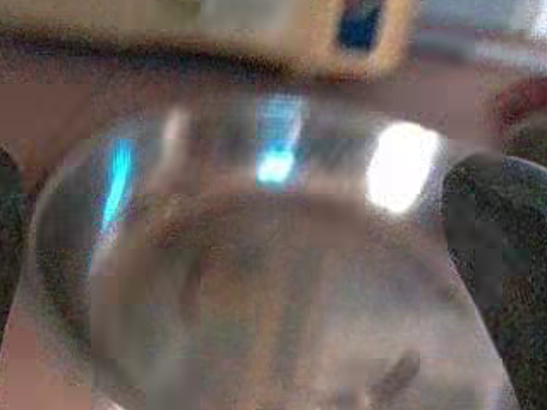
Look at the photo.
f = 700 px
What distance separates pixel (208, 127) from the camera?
It's 24.0 centimetres away.
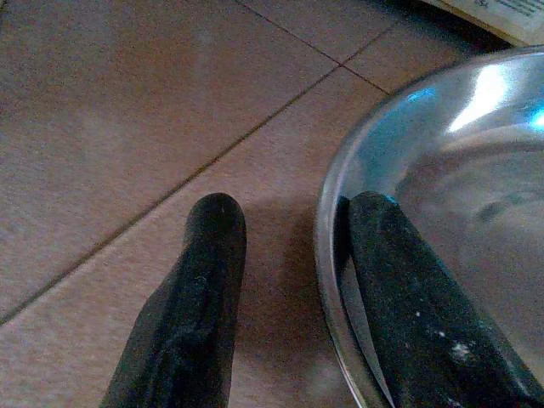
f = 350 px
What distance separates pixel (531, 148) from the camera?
It's 14.1 centimetres away.
